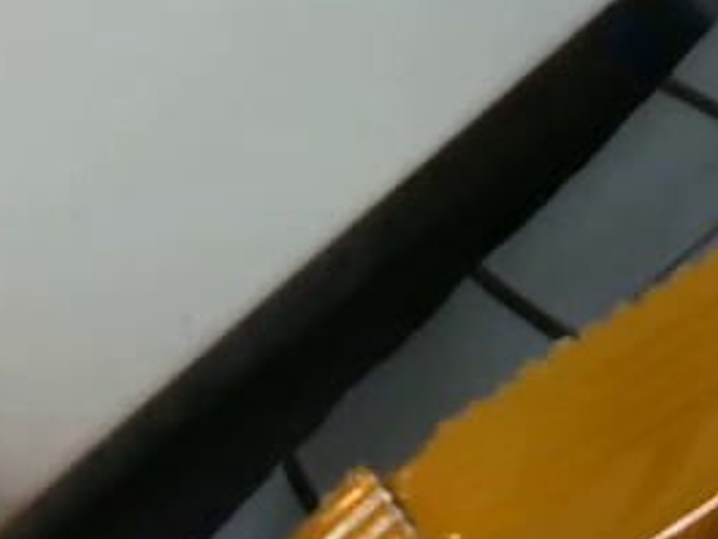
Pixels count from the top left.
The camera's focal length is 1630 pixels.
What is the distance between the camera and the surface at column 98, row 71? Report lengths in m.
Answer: 0.17 metres
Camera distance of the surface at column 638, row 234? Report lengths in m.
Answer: 0.19 metres
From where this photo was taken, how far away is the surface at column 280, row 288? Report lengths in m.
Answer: 0.17 metres
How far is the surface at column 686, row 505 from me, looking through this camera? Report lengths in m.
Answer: 0.12 metres
